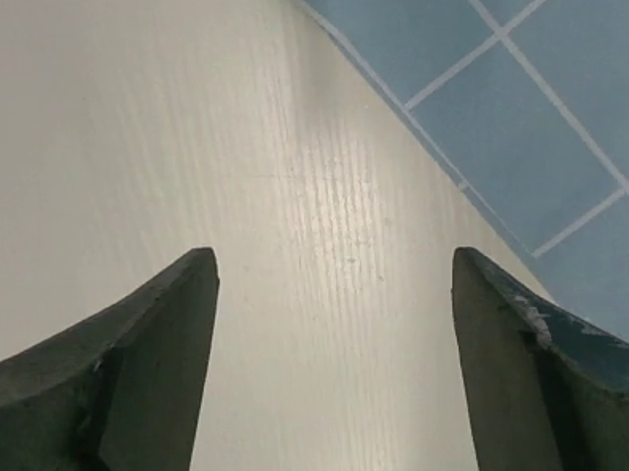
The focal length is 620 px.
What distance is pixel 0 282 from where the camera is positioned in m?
0.294

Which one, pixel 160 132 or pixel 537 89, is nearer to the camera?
pixel 537 89

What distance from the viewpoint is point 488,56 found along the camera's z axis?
22.4 centimetres

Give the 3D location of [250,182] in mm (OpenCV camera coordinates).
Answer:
(-26, -22, 257)

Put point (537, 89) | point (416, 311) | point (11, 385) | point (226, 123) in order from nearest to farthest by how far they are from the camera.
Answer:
point (11, 385) < point (537, 89) < point (226, 123) < point (416, 311)

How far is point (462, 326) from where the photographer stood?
13.8 cm

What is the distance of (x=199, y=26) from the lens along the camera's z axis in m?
0.234

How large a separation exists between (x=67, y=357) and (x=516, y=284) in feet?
0.253

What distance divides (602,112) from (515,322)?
16.3cm

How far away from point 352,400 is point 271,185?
0.110 metres

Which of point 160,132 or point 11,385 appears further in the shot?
point 160,132

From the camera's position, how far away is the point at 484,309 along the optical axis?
4.56 inches

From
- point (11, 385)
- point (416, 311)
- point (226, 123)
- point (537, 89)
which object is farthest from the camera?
point (416, 311)

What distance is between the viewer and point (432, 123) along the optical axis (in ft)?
0.779

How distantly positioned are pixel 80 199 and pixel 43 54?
2.45 inches

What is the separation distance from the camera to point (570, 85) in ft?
0.737

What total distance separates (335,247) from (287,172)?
0.125 ft

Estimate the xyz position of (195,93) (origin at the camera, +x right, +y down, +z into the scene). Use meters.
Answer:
(-0.047, -0.057, 0.245)

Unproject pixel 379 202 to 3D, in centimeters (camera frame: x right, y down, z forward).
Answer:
(2.7, -1.4, 25.4)

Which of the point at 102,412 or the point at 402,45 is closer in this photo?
the point at 102,412

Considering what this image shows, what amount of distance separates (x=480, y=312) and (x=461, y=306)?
0.062ft

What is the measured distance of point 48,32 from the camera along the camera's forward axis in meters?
0.242

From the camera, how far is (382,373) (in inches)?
11.33
